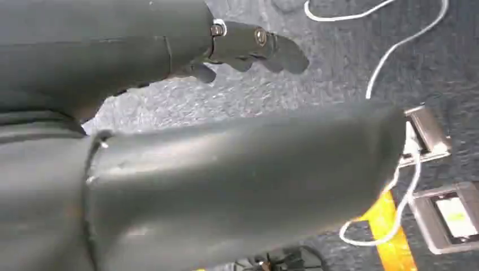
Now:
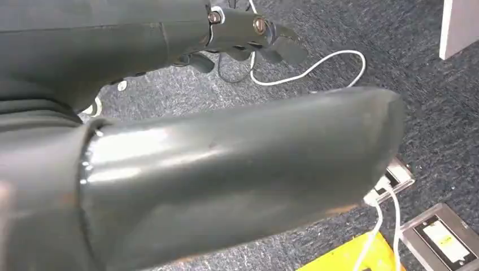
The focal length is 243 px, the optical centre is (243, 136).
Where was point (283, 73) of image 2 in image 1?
[342, 9]
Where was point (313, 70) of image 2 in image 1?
[378, 11]
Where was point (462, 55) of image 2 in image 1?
out of view
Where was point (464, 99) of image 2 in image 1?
out of view
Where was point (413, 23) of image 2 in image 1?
out of view
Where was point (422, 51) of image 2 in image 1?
out of view
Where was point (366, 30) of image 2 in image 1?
out of view
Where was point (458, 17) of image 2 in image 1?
out of view
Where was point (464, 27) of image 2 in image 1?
out of view
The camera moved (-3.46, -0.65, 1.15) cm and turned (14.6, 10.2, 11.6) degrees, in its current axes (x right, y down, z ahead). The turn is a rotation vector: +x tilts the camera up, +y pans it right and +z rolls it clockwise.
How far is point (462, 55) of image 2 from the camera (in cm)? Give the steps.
Same point in image 1: out of view, so can't triangulate
Depth ≈ 54.8 cm
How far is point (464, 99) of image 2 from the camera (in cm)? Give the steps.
Same point in image 1: out of view, so can't triangulate
Depth ≈ 51.1 cm
